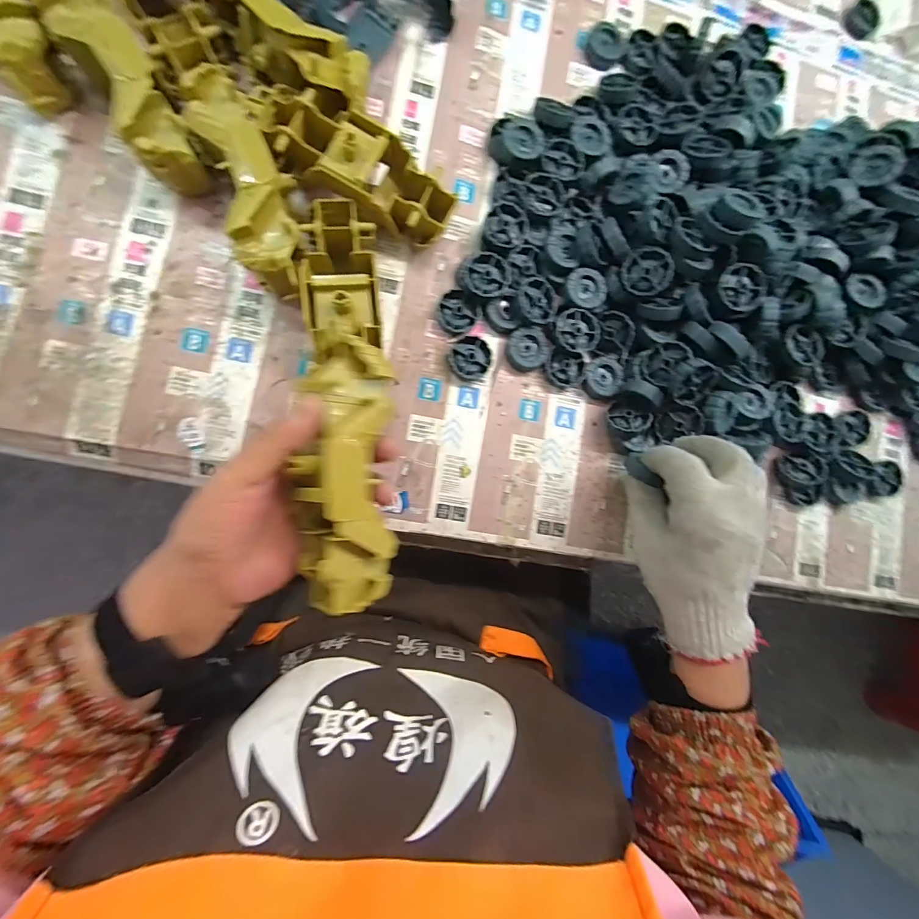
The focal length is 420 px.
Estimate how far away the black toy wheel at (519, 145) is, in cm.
38.6
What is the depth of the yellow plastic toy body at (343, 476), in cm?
25.5
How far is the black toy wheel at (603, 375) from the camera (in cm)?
39.6
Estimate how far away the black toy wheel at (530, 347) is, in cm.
38.5
